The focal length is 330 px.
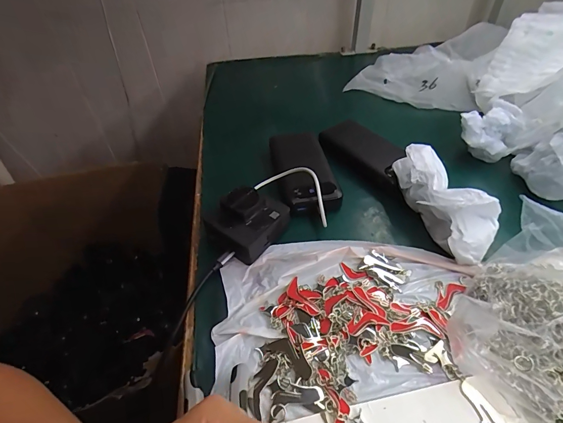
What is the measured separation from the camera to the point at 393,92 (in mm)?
639

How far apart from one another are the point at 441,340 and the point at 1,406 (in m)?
0.352

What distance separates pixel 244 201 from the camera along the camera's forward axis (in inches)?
14.95

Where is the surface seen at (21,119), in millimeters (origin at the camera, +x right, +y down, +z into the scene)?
(-743, -264, 954)

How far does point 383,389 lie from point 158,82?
2.922ft

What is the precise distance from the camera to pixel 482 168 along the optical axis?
1.648 feet

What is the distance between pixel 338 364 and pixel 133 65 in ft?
2.803

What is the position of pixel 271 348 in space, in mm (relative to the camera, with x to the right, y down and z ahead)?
(-9, 124, 302)

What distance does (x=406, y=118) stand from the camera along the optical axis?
1.994ft

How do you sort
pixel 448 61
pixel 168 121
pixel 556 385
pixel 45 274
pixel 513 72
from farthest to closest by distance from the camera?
pixel 168 121, pixel 45 274, pixel 448 61, pixel 513 72, pixel 556 385

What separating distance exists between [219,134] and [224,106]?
66mm

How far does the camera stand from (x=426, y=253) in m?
0.371

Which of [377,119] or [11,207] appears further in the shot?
[11,207]

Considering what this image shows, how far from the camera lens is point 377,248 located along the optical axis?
37.6cm

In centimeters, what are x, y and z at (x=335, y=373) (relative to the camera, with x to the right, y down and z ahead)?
(4.7, 14.0, 28.8)

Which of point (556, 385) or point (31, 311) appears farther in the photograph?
point (31, 311)

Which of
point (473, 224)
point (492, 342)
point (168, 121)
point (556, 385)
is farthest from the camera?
point (168, 121)

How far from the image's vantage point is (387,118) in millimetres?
622

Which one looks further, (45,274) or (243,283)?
(45,274)

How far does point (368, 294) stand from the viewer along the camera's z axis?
0.337 metres

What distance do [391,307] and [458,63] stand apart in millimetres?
511

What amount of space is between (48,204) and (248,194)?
2.416ft

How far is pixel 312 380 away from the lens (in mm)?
280
